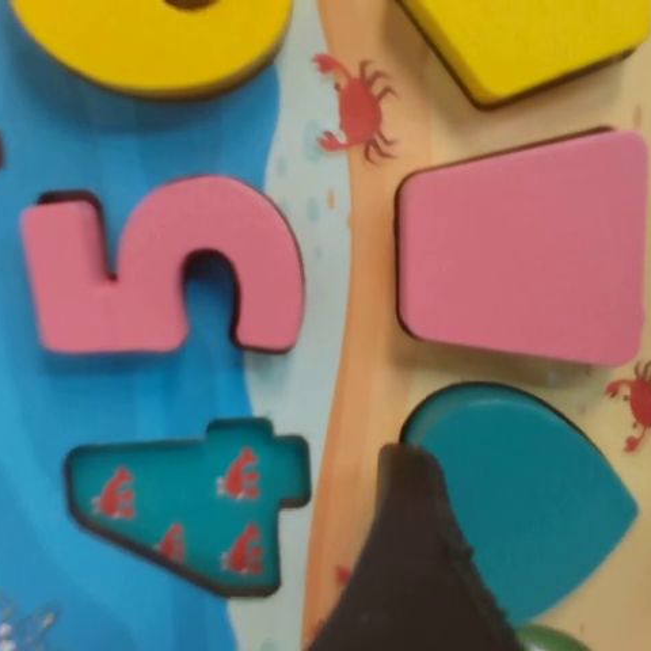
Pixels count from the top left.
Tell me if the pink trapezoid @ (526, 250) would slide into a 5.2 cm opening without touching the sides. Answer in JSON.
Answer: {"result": true}
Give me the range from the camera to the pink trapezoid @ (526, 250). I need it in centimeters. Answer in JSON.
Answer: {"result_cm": 11.3}
